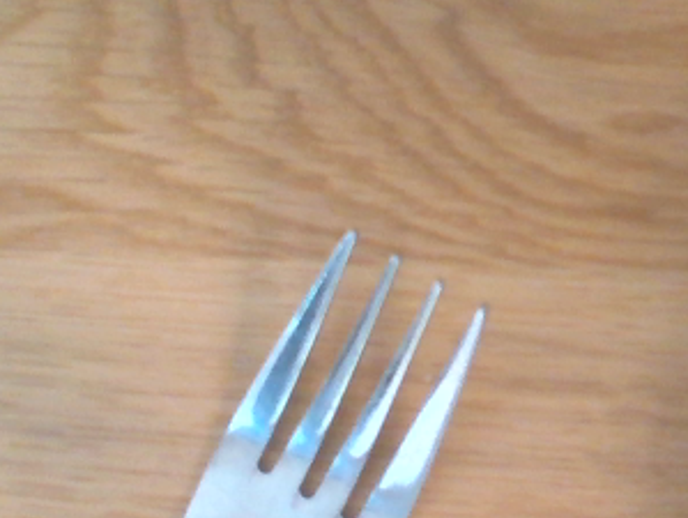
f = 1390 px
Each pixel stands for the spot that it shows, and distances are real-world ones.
<question>Please estimate how far point (182, 261) lies from point (442, 192). A rough figure will do.</question>
<answer>roughly 38 millimeters</answer>
<question>distance camera point (442, 192)
A rough figure will do.</question>
<answer>The camera is 193 millimeters from point (442, 192).</answer>
<question>Quick one: depth of point (19, 40)? A rough figure will do.</question>
<answer>Roughly 201 millimeters.</answer>
<question>please estimate depth for point (185, 203)
A rough figure will do.</question>
<answer>That's 198 millimeters.</answer>
<question>Depth estimate for point (120, 367), please. A rough figure will do.</question>
<answer>It's 199 millimeters away.</answer>
